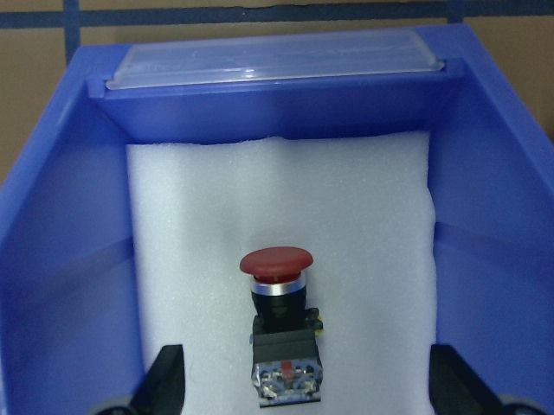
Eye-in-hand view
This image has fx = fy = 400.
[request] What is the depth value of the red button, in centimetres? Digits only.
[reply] 19.7
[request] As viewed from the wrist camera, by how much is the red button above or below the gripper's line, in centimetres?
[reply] up: 2.6
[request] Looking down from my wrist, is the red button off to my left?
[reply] yes
